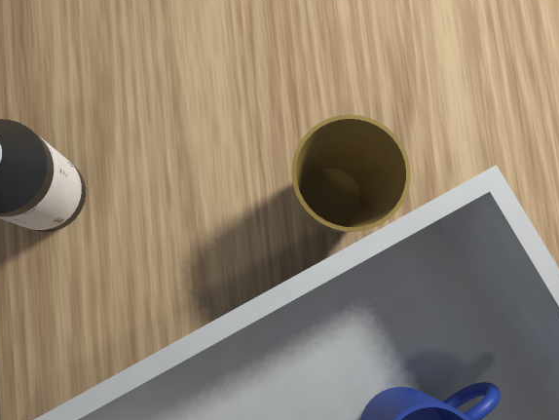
> Need to know the nearer one: the cup near <350, 174> or the bottle near <14, 175>.
Of the cup near <350, 174> and the bottle near <14, 175>, nearest the camera position is the bottle.
> Need to know the nearer one: the point at <244, 316> or the point at <448, 282>.
Of the point at <244, 316> and the point at <448, 282>, nearest the camera position is the point at <244, 316>.
> How far apart, point to point, are the point at <353, 410> and the bottle near <14, 175>? Roughly is fine.
Taking depth into account, the point at <353, 410> and the bottle near <14, 175> are 32 centimeters apart.
> Work out how far the point at <412, 419> is from the camera's viewpoint. Roughly is fine.
The camera is separated from the point at <412, 419> by 51 centimeters.
> How far does the camera sit from the point at <353, 410>? Roughly is fine.
As far as I can tell, the point at <353, 410> is 51 centimeters from the camera.
> Compute the depth of the point at <337, 137> in camera coordinates. Roughly is fine.
The depth at the point at <337, 137> is 47 centimeters.
